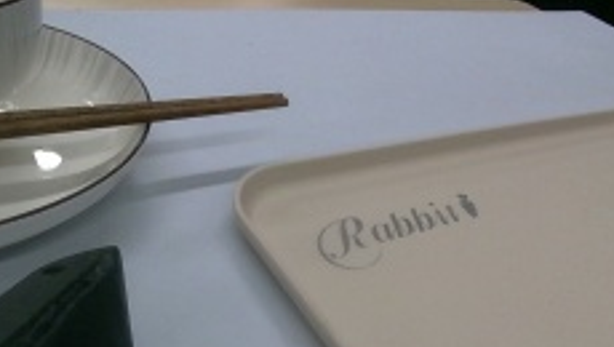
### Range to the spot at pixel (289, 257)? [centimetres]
Maybe 24 centimeters.

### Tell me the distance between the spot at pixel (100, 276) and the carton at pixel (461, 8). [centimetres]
There isn't a carton in this view.

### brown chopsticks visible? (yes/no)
Yes.

